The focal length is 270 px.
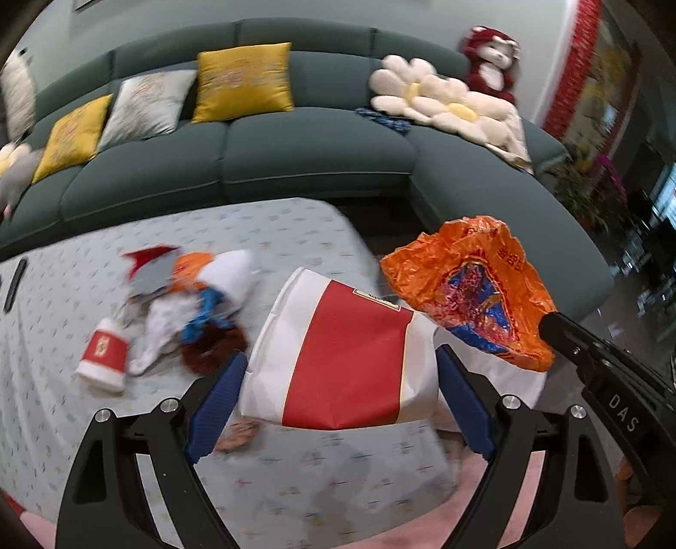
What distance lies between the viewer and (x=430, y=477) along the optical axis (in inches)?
8.66

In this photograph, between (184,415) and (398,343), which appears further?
(398,343)

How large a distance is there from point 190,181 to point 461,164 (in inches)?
37.01

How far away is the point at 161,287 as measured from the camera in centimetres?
28.0

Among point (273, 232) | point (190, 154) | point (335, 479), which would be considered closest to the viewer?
point (335, 479)

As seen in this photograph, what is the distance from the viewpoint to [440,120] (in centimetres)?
106.0

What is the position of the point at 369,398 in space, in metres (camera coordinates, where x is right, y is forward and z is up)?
(0.013, 0.103, -0.053)

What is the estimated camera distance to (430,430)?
0.255 metres

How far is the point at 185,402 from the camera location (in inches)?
2.87

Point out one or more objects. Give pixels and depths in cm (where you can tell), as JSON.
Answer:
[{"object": "table", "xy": [57, 384]}, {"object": "red-and-white paper bucket", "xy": [341, 363], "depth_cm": 11.3}]

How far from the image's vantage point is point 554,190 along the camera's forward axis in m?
1.294

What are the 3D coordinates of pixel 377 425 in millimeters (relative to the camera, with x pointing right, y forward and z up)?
(17, 101, -65)

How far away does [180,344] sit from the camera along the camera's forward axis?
0.269 m

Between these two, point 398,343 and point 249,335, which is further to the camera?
point 249,335

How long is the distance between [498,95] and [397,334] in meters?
1.945

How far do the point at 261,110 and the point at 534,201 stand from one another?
1.148 m

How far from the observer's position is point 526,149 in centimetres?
101.0

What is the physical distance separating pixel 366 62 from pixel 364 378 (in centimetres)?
154.0
